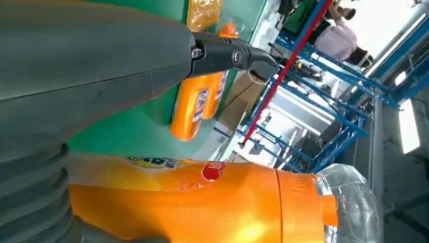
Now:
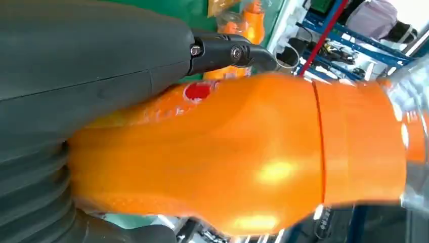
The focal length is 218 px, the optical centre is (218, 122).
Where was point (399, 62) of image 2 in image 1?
[360, 82]
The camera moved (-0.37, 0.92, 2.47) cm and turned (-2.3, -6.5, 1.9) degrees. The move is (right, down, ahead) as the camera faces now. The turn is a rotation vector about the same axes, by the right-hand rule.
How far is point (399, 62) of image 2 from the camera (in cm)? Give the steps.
In image 1: (360, 82)
Lens distortion: small
Corrected for the turn = (360, 82) rotated by (2.3, 6.5, -1.9) degrees = (398, 63)
Shift in x = 398 - 399 = -1 px, too small to triangulate
Estimated depth ≈ 213.8 cm
